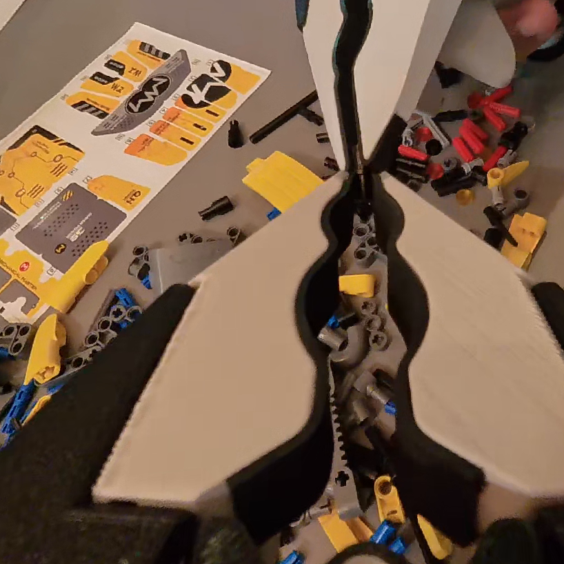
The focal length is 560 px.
Question: Estimate how far from the lens the sticker sheet at [86, 174] is.
[A] 20.7 inches
[B] 13.1 inches
Answer: [B]

Question: depth of the surface at [194, 100]
[A] 7.8 inches
[B] 13.1 inches
[C] 4.6 inches
Answer: [B]

Question: From the camera, how far is the surface at [274, 402]?
[A] 1.8 inches
[B] 8.3 inches
[C] 3.0 inches
[D] 5.0 inches
Answer: [C]

Question: does the surface at [45, 74] exceed 20 inches in distance from the camera
[A] Yes
[B] No
Answer: [B]

Question: Along the viewing direction, how far away is the surface at [168, 346]?
[A] 3.5 inches
[B] 7.1 inches
[C] 5.0 inches
Answer: [A]

Question: What distance separates the surface at [169, 86] from the camera?
[A] 20.1 inches
[B] 13.7 inches
Answer: [B]

Question: Depth estimate for the surface at [194, 556], please.
[A] 0.8 inches
[B] 1.4 inches
[C] 4.6 inches
[D] 2.5 inches
Answer: [D]

